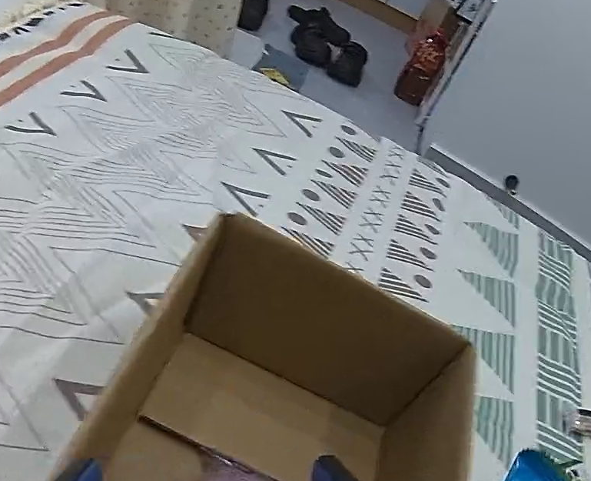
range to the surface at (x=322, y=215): 50 cm
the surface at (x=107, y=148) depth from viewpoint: 45 cm
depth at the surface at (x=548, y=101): 145 cm
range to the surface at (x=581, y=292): 59 cm
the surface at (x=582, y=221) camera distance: 158 cm
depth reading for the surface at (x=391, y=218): 54 cm
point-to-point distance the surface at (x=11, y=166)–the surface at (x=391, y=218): 34 cm
